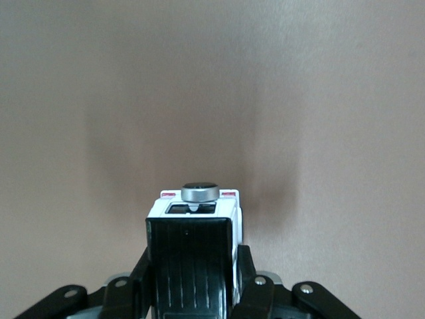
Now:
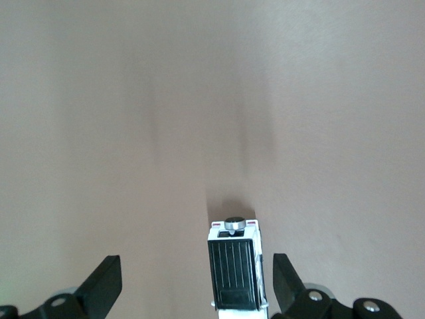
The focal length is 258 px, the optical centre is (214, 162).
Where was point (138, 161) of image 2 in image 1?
out of view
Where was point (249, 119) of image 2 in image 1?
out of view
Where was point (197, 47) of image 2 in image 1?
out of view
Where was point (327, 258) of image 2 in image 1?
[334, 75]
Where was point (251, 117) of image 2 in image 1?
out of view
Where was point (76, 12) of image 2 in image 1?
out of view
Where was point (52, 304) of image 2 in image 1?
on the gripper
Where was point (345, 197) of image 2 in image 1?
out of view
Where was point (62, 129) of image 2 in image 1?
out of view
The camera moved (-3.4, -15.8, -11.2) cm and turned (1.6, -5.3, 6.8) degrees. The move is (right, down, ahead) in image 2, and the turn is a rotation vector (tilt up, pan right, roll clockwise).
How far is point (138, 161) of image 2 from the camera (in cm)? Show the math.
Match in image 1: out of view, so can't triangulate
Depth ≈ 29.6 cm
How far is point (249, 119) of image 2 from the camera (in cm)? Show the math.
Match in image 1: out of view, so can't triangulate
Depth ≈ 26.8 cm
